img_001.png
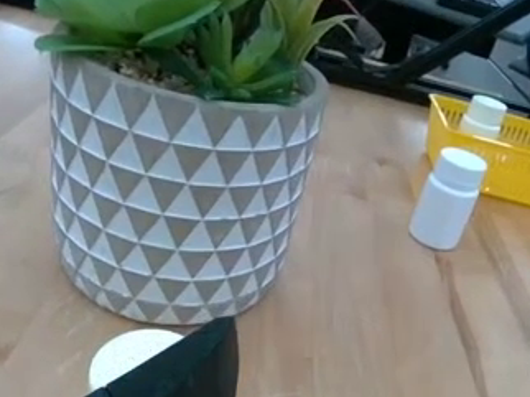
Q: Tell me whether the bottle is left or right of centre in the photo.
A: right
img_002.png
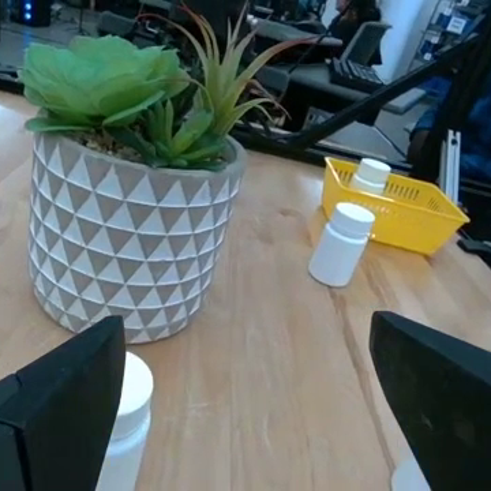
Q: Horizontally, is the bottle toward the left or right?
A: right
